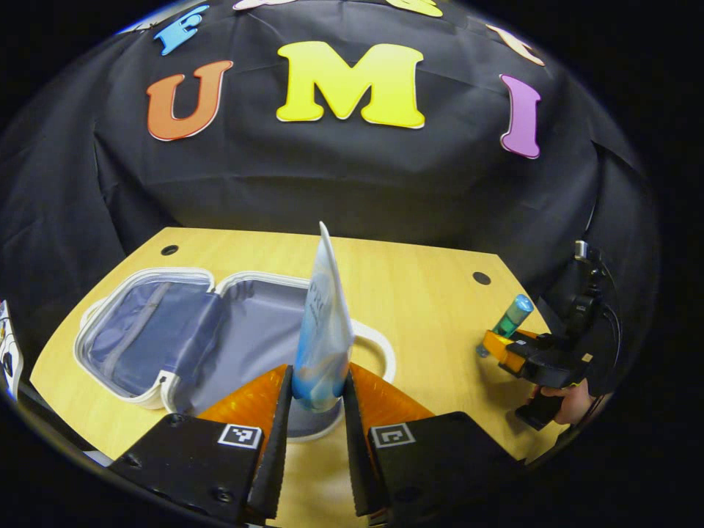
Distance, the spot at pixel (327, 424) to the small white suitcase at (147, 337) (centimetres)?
Roughly 28.0 centimeters in a straight line.

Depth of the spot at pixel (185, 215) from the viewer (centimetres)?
55.8 centimeters.

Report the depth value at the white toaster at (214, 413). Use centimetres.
I don't see any white toaster in this image.

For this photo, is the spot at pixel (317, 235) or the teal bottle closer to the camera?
The nearer one is the teal bottle.

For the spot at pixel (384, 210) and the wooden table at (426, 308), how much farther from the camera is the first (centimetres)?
14.3 centimeters farther.

